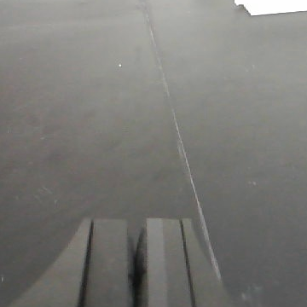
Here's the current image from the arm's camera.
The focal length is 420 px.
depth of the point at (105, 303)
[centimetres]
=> approx. 8.3cm
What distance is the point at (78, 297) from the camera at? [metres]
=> approx. 0.081m
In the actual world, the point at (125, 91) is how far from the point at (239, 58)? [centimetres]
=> approx. 14.9cm
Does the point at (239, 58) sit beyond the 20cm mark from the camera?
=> yes
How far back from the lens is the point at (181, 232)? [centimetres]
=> approx. 10.4cm
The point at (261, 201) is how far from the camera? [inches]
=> approx. 12.2in
